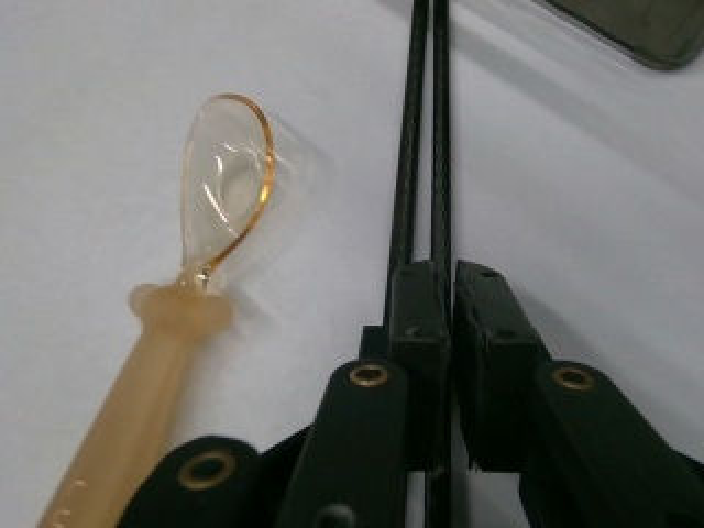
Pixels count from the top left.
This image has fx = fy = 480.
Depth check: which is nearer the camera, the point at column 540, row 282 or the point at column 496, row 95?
the point at column 540, row 282

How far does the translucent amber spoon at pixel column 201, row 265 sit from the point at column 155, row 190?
around 3.2 centimetres

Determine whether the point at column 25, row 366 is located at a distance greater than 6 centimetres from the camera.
yes

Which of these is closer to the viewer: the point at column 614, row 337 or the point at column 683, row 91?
the point at column 614, row 337

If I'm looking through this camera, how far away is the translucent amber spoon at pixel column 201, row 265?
around 12.4 centimetres

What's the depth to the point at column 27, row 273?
around 13.7 centimetres

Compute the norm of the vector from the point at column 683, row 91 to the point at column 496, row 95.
around 5.2 centimetres

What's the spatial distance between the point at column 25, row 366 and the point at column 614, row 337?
around 14.3 centimetres

